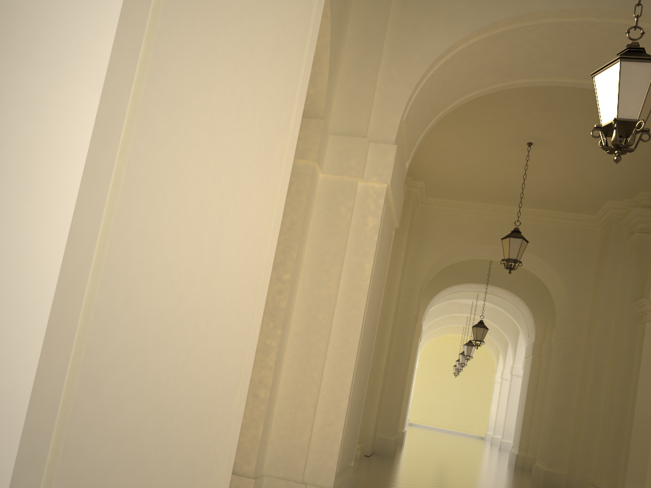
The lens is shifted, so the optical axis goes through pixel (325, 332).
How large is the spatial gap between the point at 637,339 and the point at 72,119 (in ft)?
40.3

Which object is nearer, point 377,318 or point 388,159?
point 388,159

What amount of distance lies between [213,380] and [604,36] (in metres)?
6.14

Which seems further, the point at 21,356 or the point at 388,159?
the point at 388,159

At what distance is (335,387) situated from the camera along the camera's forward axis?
5.62 meters

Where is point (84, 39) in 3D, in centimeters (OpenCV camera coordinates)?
(-56, -68, 128)

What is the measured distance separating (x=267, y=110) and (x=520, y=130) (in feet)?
30.0

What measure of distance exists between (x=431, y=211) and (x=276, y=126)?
1251 cm

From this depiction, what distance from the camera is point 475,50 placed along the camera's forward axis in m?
6.17

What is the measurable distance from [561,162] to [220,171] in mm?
10777

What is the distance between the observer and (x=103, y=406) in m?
1.46

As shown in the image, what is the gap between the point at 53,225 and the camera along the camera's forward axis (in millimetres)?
1234

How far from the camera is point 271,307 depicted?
5434 millimetres

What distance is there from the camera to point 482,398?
39.1 m

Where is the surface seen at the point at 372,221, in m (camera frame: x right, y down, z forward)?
(0.48, -1.15, 5.77)

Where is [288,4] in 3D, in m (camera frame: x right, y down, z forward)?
(-0.15, -1.34, 2.28)

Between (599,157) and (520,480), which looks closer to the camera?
(599,157)

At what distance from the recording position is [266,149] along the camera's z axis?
2.29 meters

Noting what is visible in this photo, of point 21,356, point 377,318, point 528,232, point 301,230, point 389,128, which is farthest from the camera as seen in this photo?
point 528,232

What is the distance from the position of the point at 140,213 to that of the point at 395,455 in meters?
13.3

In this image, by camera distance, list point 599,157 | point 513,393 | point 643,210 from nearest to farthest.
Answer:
point 599,157, point 643,210, point 513,393

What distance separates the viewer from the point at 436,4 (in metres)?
5.94

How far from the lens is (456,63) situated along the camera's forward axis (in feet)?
20.5
